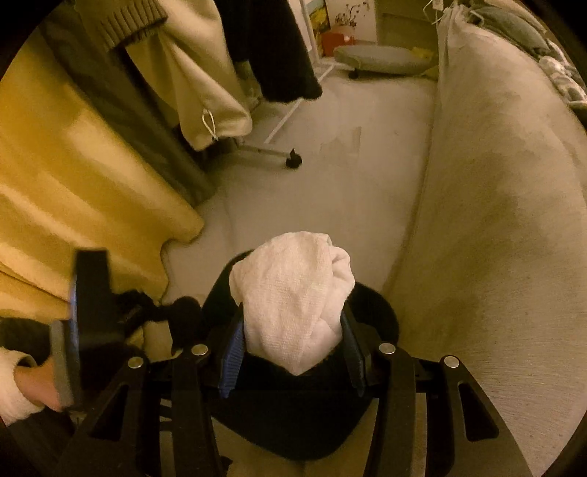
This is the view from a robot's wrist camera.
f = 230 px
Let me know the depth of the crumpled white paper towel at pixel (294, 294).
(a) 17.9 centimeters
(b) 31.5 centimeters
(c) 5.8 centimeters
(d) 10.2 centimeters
(d) 10.2 centimeters
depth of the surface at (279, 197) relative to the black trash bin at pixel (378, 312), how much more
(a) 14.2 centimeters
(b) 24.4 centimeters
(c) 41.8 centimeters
(c) 41.8 centimeters
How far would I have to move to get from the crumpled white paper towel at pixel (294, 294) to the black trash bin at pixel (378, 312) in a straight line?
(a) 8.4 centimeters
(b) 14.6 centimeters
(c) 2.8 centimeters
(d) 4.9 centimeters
(b) 14.6 centimeters
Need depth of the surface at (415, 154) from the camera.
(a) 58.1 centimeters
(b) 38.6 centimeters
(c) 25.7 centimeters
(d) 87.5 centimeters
(a) 58.1 centimeters
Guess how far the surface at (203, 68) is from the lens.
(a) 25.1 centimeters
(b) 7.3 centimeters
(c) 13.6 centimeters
(a) 25.1 centimeters
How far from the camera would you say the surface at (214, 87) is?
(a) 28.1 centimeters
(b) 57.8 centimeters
(a) 28.1 centimeters
